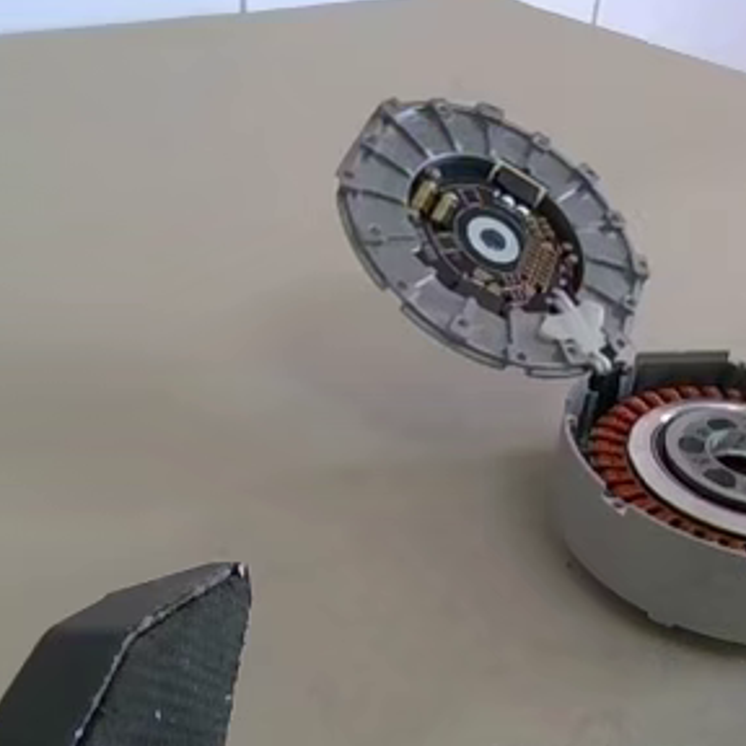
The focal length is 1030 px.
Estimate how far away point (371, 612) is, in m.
0.228
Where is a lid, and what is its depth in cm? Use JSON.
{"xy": [498, 242], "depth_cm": 27.8}
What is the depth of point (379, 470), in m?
0.271
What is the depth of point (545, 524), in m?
0.260
